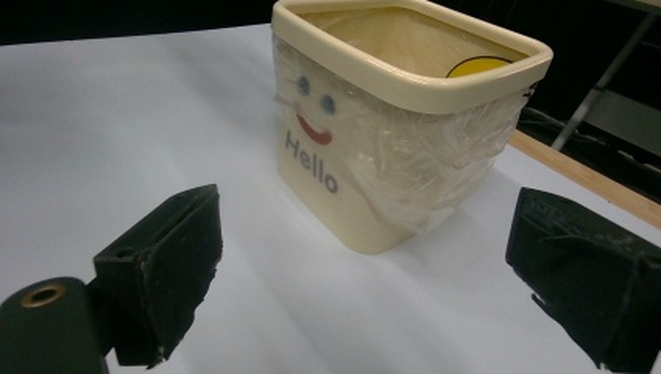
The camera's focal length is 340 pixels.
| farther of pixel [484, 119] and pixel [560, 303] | pixel [484, 119] |
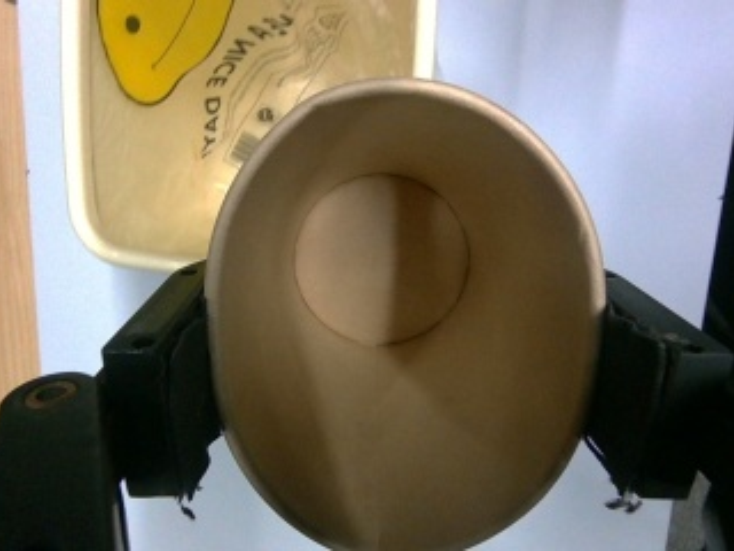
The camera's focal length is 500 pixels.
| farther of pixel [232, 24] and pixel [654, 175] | pixel [654, 175] |
